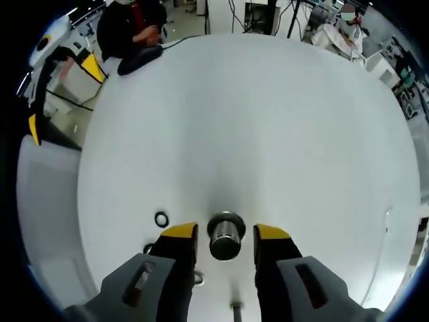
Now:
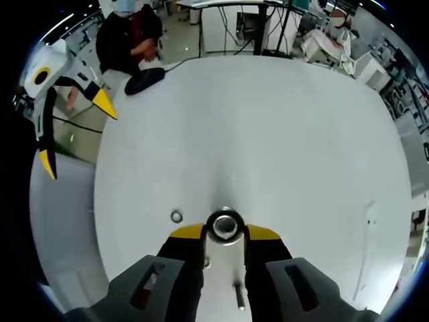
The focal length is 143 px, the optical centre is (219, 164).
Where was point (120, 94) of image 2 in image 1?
[114, 75]
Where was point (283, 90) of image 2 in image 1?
[299, 71]
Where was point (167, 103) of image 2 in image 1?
[162, 81]
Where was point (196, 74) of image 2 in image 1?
[197, 51]
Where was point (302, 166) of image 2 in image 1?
[324, 159]
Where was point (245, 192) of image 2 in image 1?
[254, 190]
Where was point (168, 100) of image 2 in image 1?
[163, 77]
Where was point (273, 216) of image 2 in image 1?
[287, 223]
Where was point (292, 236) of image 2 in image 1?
[308, 248]
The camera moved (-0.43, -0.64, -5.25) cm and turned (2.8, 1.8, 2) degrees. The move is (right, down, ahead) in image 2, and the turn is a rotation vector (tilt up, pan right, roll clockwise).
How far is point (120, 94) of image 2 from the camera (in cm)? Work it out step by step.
Same point in image 1: (114, 75)
Lens distortion: too large to triangulate
Estimated depth ≈ 27.7 cm
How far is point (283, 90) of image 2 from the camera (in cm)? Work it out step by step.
Same point in image 1: (299, 71)
Lens distortion: too large to triangulate
Estimated depth ≈ 25.8 cm
